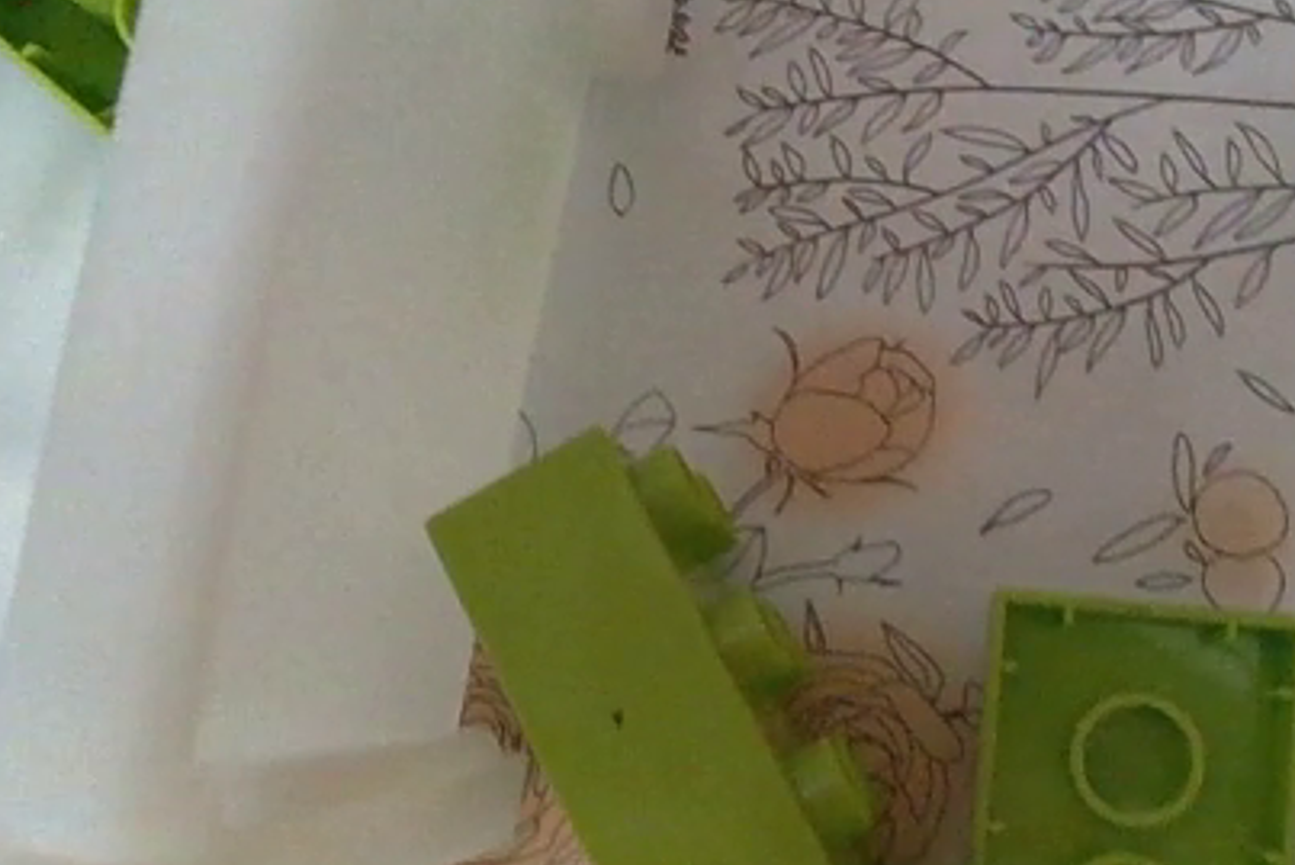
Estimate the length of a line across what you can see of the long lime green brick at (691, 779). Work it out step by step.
Real size ~ 2.3 cm
Edge pixels: (578, 837), (793, 728)
Size in the image = sqrt((793 - 578)**2 + (837 - 728)**2) = 241 px
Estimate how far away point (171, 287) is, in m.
0.09
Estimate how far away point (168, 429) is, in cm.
8.4
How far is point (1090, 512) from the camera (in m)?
0.14
